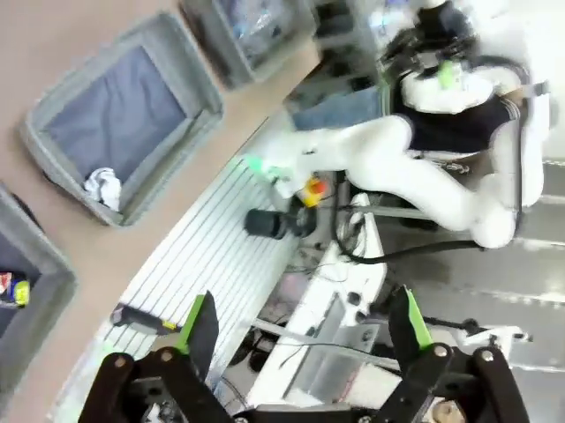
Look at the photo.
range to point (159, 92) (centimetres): 48.4
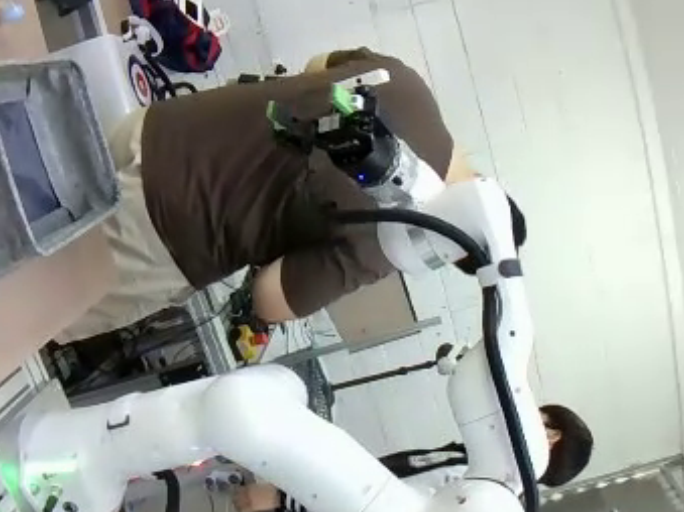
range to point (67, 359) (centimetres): 224.2
